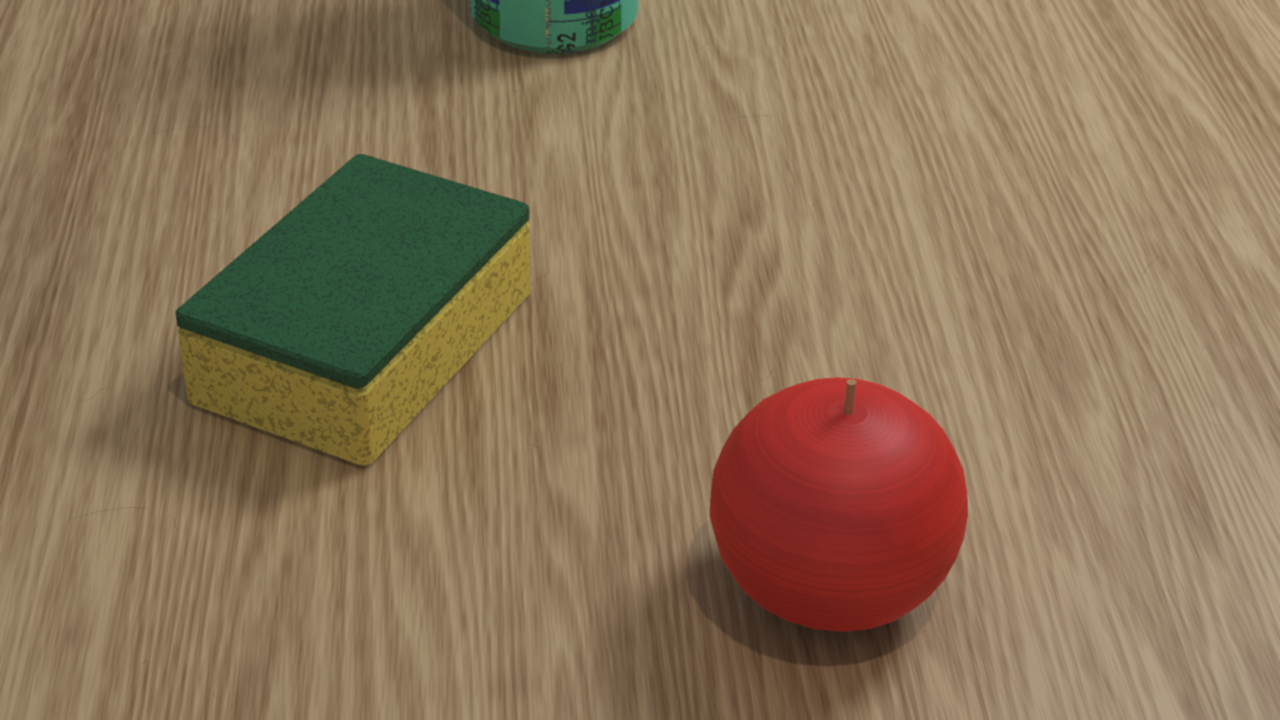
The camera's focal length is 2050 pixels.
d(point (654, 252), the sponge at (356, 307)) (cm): 13.1
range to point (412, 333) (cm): 61.8
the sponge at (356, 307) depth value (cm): 62.3
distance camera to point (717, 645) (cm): 56.5
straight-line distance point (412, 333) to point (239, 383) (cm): 5.5
